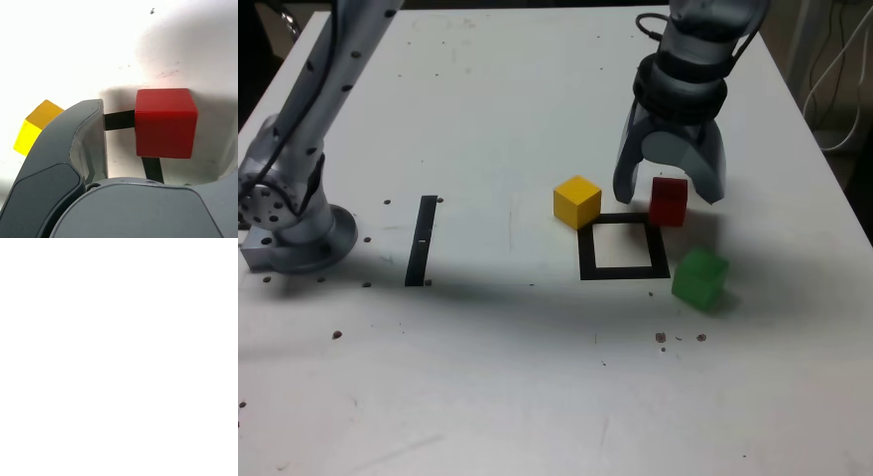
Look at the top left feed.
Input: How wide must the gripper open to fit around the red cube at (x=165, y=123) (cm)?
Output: Measured across, the red cube at (x=165, y=123) comes to 4 centimetres.
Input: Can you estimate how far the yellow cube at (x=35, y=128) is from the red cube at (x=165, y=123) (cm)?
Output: The distance separating the red cube at (x=165, y=123) and the yellow cube at (x=35, y=128) is roughly 10 centimetres.
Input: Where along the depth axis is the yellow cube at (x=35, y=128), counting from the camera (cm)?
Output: The distance between the lens and the yellow cube at (x=35, y=128) is 16 centimetres.
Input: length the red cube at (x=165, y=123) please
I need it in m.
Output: The true length of the red cube at (x=165, y=123), not its pixel size, is 0.05 metres.
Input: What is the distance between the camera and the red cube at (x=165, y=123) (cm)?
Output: Relative to the camera, the red cube at (x=165, y=123) sits at a depth of 13 centimetres.
